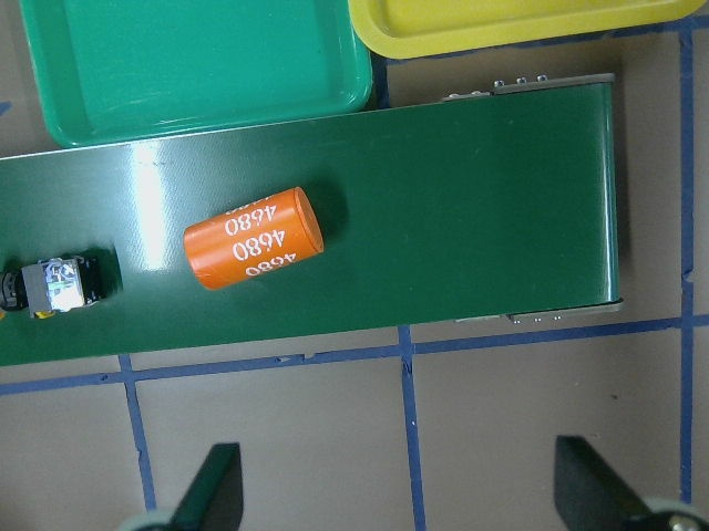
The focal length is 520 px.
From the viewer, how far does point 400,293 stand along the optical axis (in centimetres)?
36.1

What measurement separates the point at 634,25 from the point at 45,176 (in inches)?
17.54

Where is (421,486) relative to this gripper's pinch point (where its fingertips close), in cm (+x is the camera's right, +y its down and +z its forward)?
(4.7, 14.1, 30.4)

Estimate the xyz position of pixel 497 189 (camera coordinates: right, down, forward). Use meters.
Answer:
(0.095, -0.051, 0.348)

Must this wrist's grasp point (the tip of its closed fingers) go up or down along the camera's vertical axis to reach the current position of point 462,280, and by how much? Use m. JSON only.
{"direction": "up", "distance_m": 0.047}

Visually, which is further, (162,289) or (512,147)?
(162,289)

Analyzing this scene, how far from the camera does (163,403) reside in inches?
17.97

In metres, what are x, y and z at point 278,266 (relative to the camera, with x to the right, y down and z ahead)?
(-0.052, 0.000, 0.340)

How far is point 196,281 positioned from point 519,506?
0.35m

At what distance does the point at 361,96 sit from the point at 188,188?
14.2 cm

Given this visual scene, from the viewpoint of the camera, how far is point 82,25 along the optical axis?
0.40 m

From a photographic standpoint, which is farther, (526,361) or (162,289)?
(526,361)

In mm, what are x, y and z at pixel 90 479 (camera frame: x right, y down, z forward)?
(-246, 198, 473)

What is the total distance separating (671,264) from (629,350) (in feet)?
0.26

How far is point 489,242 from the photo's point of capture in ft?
1.16

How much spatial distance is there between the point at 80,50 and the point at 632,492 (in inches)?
18.07

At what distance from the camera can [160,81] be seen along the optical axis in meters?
0.41

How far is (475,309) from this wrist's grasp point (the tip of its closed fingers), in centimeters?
21.4

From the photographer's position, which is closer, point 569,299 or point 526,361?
point 569,299

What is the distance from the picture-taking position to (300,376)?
1.471 feet

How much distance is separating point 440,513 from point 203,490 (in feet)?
1.34

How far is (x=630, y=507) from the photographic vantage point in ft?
0.36

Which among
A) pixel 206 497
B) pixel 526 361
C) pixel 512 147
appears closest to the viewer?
pixel 206 497

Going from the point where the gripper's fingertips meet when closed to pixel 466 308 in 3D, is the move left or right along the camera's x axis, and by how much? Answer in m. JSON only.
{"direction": "right", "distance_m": 0.065}

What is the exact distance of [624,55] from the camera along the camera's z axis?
395mm

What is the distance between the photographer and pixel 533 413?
449mm

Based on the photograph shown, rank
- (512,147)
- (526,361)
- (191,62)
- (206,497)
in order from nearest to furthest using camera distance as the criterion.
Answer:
(206,497) < (512,147) < (191,62) < (526,361)
